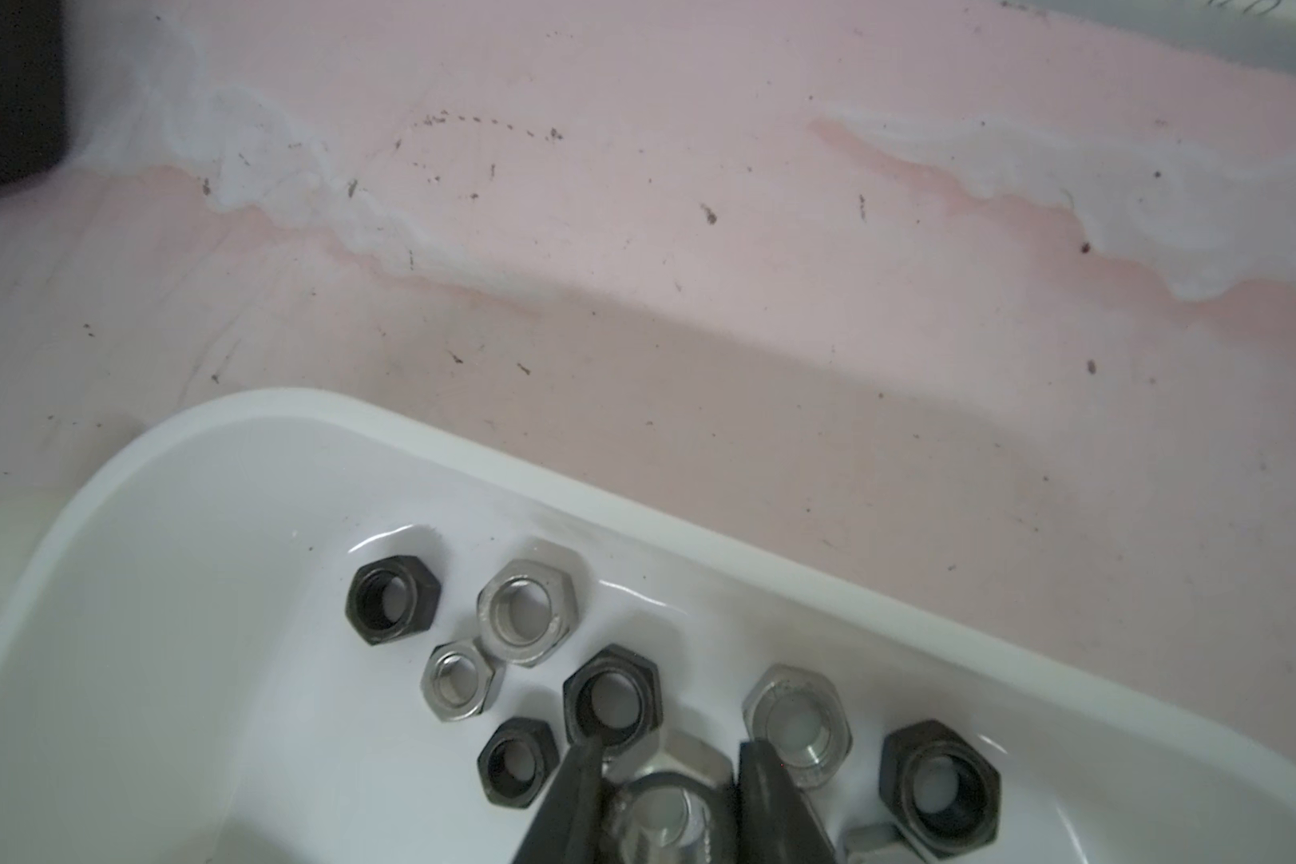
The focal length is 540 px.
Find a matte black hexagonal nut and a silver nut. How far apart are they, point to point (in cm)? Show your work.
Matte black hexagonal nut: pixel (941, 786), depth ≈ 12.8 cm
Silver nut: pixel (792, 709), depth ≈ 13.5 cm
Gap in the image plane ≈ 3.6 cm
Depth gap = 13.5 - 12.8 = 0.7 cm
Distance = √(gap in the image plane² + depth gap²) = √(3.6² + 0.7²) = 3.7 cm
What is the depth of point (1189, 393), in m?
0.152
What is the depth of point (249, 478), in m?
0.126
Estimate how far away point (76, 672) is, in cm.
11.8
